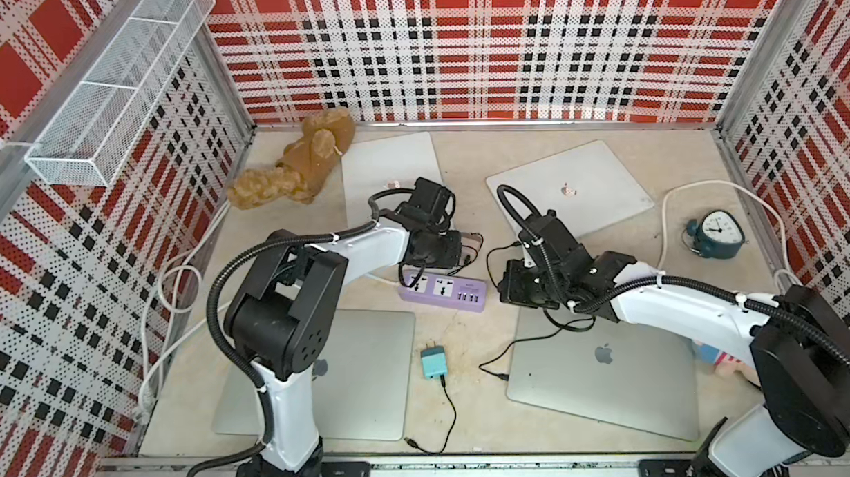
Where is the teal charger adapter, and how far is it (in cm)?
(434, 362), 85.7 cm
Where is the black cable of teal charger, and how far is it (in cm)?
(410, 441), 79.4 cm
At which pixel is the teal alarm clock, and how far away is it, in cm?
(719, 234), 98.8 cm
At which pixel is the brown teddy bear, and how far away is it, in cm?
(300, 174), 103.2 cm
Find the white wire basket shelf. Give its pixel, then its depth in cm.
(85, 141), 69.5 cm
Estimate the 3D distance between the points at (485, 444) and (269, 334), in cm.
45.3
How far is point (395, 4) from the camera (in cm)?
103.2
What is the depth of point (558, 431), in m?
0.807
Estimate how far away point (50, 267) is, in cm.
69.2
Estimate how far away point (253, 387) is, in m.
0.540
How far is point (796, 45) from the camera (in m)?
1.019
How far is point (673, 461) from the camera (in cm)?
76.8
